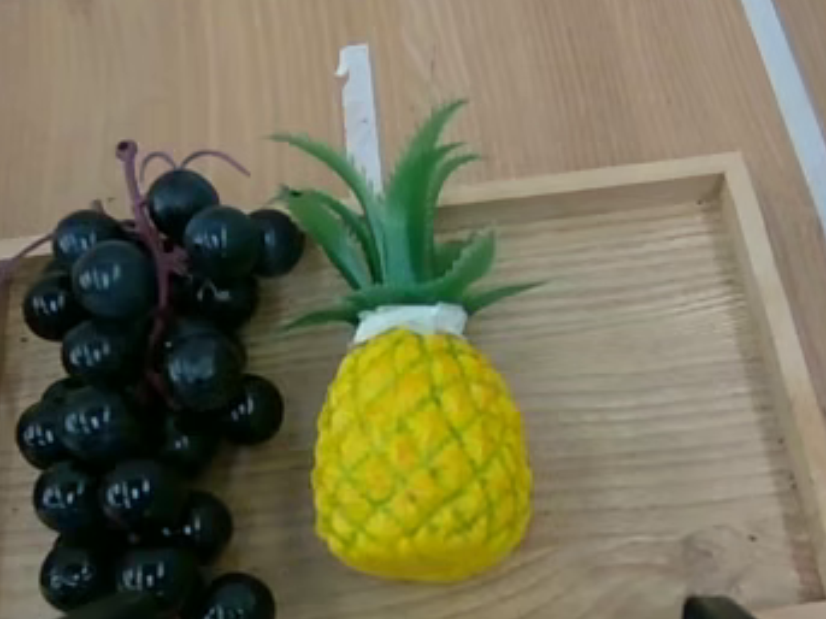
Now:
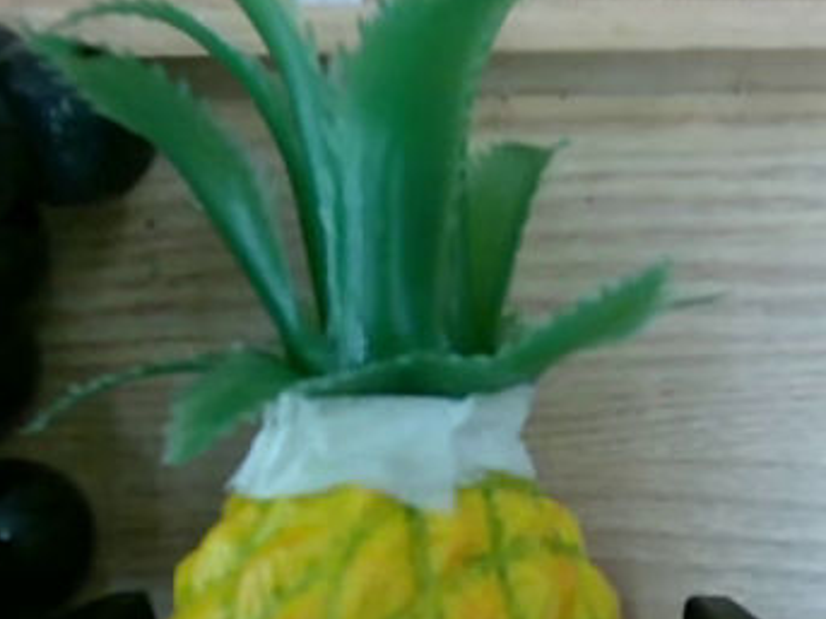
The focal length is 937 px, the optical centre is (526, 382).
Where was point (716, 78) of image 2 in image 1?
[549, 210]
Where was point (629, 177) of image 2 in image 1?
[515, 259]
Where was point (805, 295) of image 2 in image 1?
[605, 300]
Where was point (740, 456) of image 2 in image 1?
[580, 373]
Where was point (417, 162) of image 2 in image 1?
[411, 222]
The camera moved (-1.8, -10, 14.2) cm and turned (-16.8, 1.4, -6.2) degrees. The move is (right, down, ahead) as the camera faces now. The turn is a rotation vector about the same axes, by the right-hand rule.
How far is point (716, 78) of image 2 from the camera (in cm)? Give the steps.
Match in image 1: (549, 210)
Lens distortion: small
With the camera's turn undone = (549, 210) rotated by (16.8, -1.4, 6.2) degrees = (564, -96)
Disparity in y = -96 − 78 = -174 px
Pixels from centre = -96 − 382 = -478 px
Depth = (focal length × move down − pixels from centre × move ahead) ÷ disparity = (937 × (-10) − (-478) × 14.2) ÷ (-174) = (-9370 − (-6787.6)) ÷ (-174) = -2582.4 ÷ (-174) = 14.8 cm
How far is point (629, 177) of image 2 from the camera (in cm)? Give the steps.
Match in image 1: (515, 259)
Lens distortion: small
With the camera's turn undone = (515, 259) rotated by (16.8, -1.4, 6.2) degrees = (520, -42)
Disparity in y = -42 − 177 = -219 px
Pixels from centre = -42 − 382 = -424 px
Depth = (focal length × move down − pixels from centre × move ahead) ÷ disparity = (937 × (-10) − (-424) × 14.2) ÷ (-219) = (-9370 − (-6020.8)) ÷ (-219) = -3349.2 ÷ (-219) = 15.3 cm
